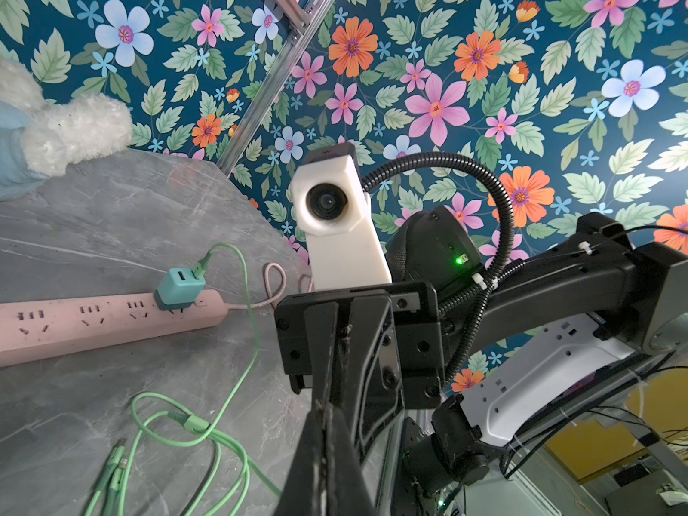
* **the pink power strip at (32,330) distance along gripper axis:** 13.0 cm.
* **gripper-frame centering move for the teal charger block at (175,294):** Left: 17.5 cm; down: 9.4 cm.
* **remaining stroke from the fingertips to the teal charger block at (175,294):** 21.5 cm.
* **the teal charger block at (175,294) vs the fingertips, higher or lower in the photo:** Higher.
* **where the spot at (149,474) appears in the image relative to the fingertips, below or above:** Below.
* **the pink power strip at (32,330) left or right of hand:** Left.
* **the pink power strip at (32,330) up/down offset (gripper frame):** Down: 7.2 cm.
